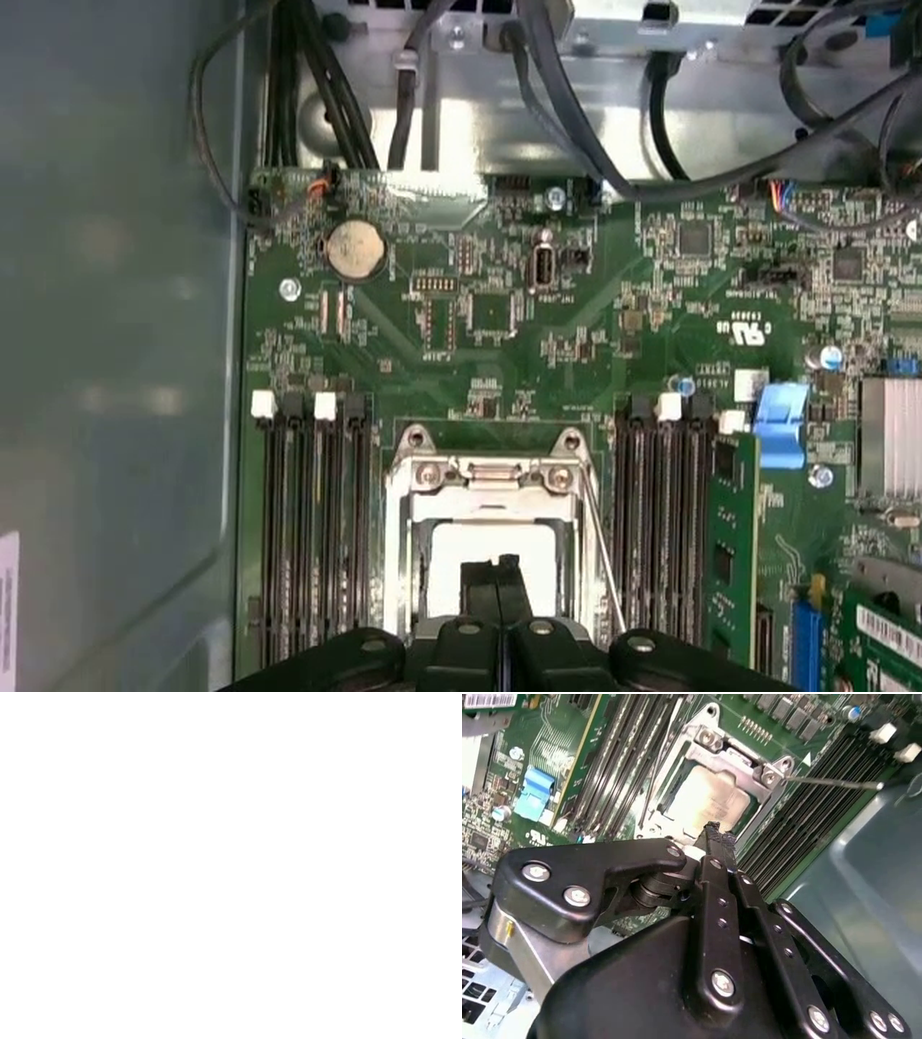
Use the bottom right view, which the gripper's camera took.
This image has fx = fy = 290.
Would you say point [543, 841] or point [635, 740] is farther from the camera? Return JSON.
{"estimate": "point [543, 841]"}
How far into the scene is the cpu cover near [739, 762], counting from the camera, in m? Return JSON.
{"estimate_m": 0.172}
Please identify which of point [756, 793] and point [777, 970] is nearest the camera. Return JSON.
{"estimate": "point [777, 970]"}
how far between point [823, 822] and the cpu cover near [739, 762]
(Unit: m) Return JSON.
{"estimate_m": 0.073}
